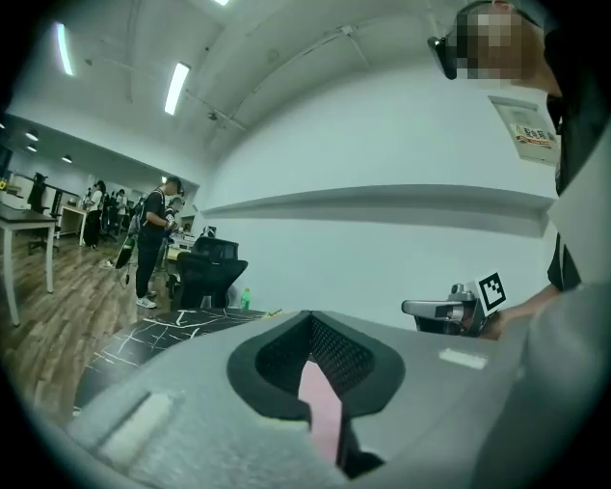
- nearer the camera, pixel (x=422, y=266) or pixel (x=219, y=232): pixel (x=422, y=266)
- distance from pixel (x=342, y=229) to pixel (x=384, y=179): 40.4cm
- range pixel (x=422, y=266) to pixel (x=219, y=232): 271.0cm
- pixel (x=328, y=255) z-depth: 99.2cm
- closest to lens, pixel (x=384, y=179) or pixel (x=197, y=210): pixel (x=384, y=179)
